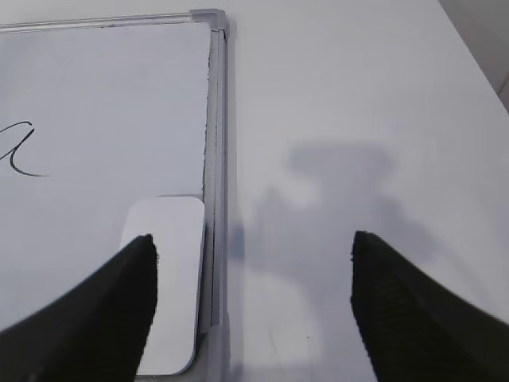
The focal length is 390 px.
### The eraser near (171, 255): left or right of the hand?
left

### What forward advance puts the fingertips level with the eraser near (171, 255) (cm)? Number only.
13.7

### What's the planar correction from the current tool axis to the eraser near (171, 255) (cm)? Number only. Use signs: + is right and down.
-5.7, 9.6

